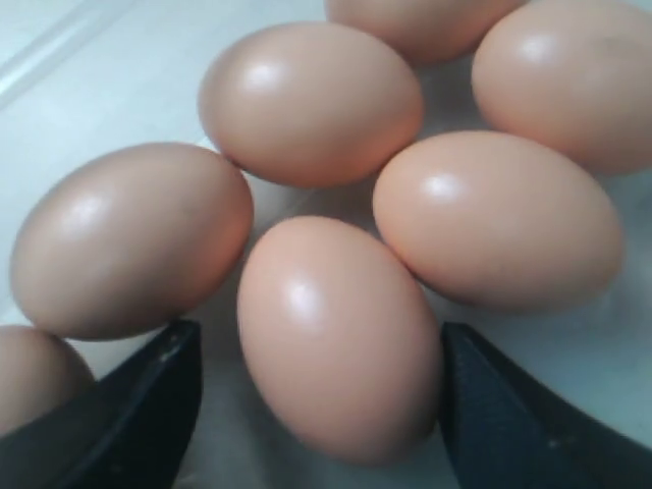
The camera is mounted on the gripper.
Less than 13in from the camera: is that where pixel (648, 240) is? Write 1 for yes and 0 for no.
1
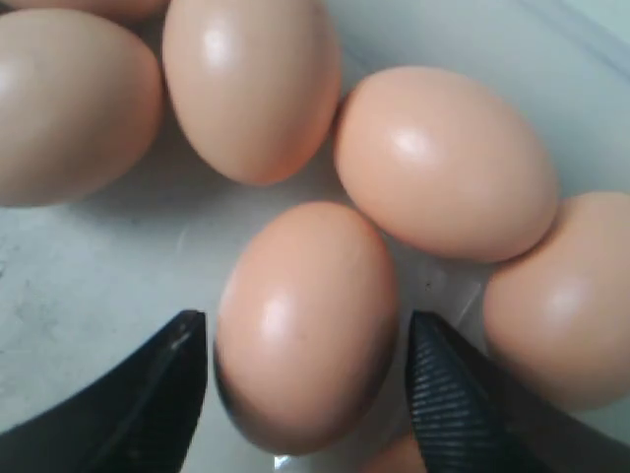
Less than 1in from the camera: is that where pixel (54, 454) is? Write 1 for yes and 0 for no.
0
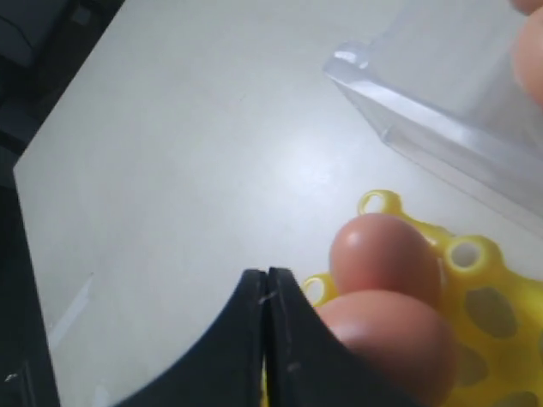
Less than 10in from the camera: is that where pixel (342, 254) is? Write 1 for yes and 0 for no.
1
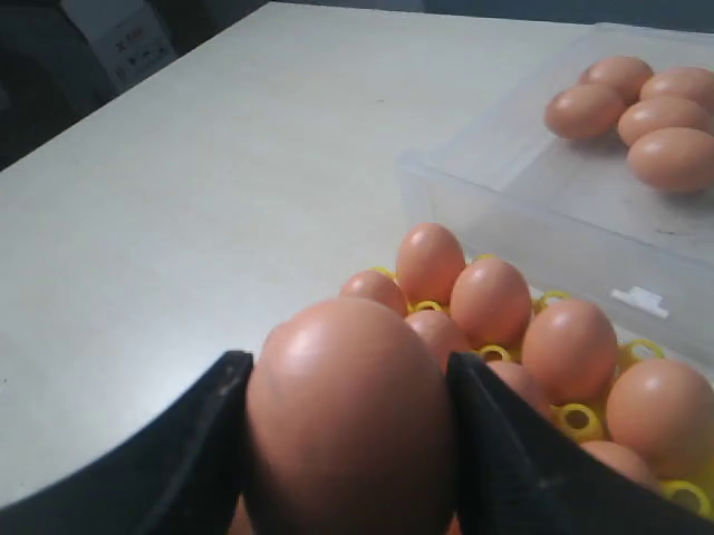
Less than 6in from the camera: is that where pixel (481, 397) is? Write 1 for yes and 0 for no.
1
